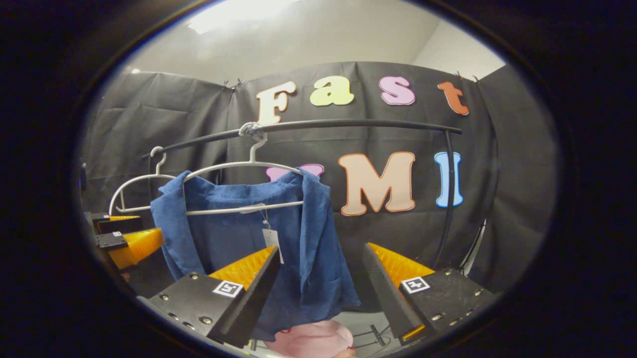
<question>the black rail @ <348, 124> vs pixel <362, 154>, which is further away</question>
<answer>Pixel <362, 154></answer>
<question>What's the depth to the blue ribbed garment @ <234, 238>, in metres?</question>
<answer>0.272 metres</answer>
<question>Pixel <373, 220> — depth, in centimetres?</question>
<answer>69.0 centimetres</answer>
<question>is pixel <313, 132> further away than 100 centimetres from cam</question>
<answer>No</answer>
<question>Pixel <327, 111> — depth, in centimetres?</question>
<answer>75.0 centimetres</answer>
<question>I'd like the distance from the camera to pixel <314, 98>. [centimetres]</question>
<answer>76.8 centimetres</answer>
